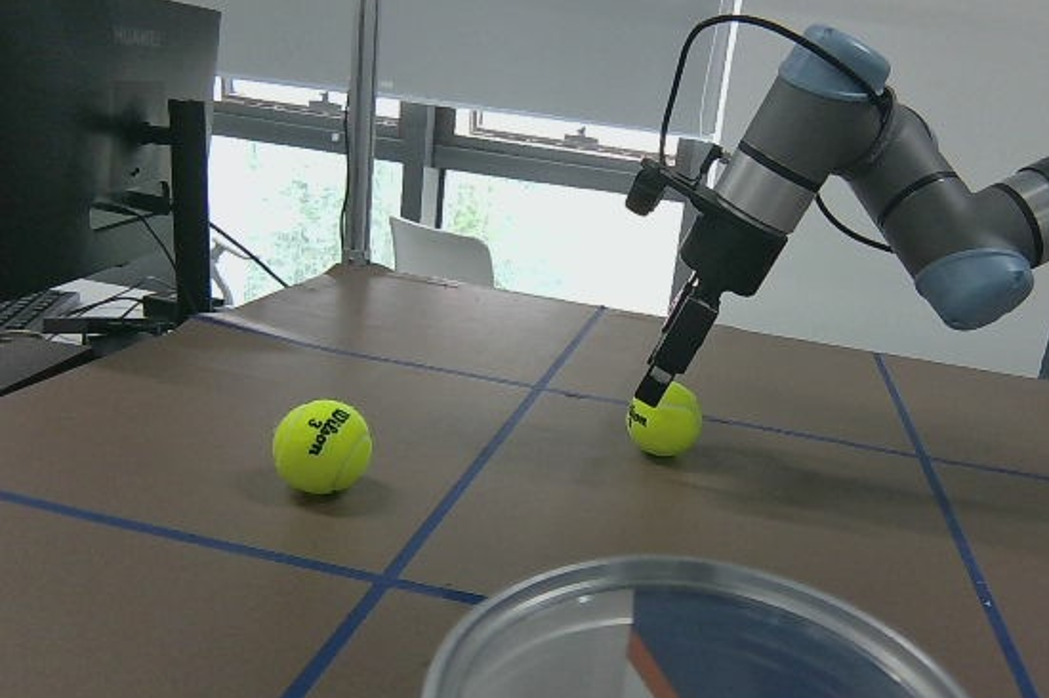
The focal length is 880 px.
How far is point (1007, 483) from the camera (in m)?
0.856
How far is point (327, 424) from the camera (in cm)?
63.1
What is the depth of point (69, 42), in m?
0.885
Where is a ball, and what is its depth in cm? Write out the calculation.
Position in the image: (325, 441)
Endpoints: (273, 446), (370, 446)
Apparent size = 370 − 273 = 97 px
True size ≈ 6.7 cm
Distance = focal length × true size / apparent size = 880 × 6.7 / 97 = 60.8 cm
